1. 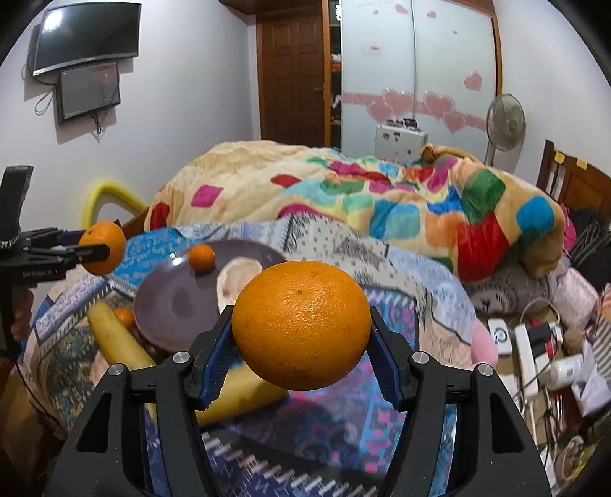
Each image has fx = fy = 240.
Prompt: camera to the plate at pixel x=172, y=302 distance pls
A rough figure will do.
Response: 25 centimetres

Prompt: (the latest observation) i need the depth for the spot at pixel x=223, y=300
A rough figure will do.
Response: 22 centimetres

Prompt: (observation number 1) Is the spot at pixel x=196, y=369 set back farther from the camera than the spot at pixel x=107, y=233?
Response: No

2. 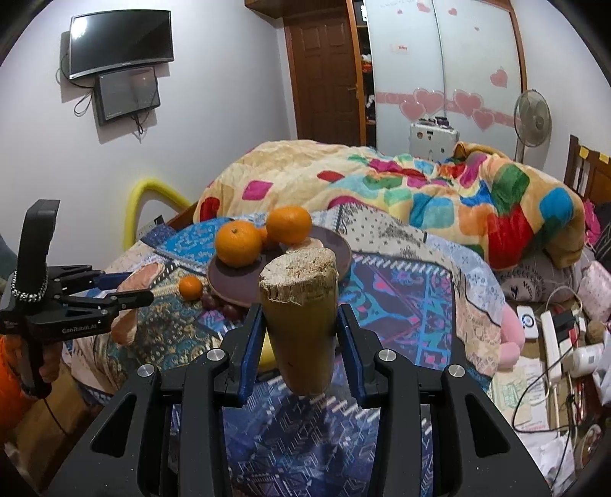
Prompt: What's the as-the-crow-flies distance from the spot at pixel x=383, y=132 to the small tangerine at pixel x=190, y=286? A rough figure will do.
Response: 205 centimetres

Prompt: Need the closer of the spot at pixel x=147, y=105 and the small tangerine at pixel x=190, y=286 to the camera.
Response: The small tangerine at pixel x=190, y=286

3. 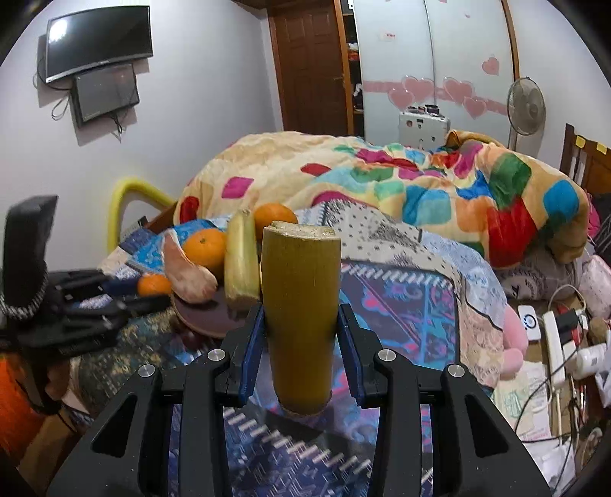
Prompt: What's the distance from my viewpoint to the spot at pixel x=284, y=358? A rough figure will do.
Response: 11 centimetres

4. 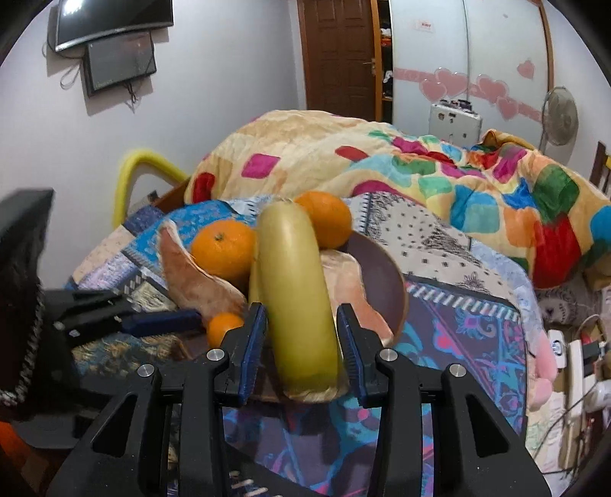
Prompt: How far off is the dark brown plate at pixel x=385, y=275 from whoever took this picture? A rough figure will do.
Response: 19 centimetres

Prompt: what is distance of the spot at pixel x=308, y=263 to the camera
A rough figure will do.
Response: 13 centimetres

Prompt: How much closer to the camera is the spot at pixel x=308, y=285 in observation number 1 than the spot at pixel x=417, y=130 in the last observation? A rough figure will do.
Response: 145 centimetres

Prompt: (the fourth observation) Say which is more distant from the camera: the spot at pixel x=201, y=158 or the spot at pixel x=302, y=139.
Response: The spot at pixel x=201, y=158

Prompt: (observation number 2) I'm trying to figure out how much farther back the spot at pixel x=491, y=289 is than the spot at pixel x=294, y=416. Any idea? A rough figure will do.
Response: 22 centimetres

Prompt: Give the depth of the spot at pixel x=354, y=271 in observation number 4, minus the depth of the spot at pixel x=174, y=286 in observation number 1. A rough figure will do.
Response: -8 centimetres

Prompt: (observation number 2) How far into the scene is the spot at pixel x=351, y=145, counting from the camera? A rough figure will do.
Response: 245 centimetres

